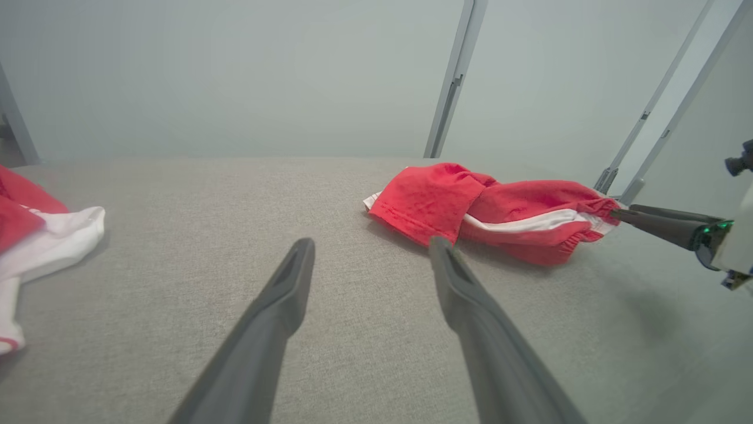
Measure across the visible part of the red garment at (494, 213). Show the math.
True size ~ 24.4 cm
Endpoints: (375, 195), (607, 231)
Size in pixels = sqrt((607 - 375)**2 + (231 - 195)**2) = 235 px
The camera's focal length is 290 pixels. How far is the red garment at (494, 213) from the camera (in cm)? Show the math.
Distance from the camera = focal length * true size / size in pixels = 290 * 24.4 / 235 = 30.1 cm
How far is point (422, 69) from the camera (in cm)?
74.3
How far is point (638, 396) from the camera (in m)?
0.226
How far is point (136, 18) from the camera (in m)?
0.493
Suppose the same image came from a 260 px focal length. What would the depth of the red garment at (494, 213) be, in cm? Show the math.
Distance from the camera = focal length * true size / size in pixels = 260 * 24.4 / 235 = 27.0 cm
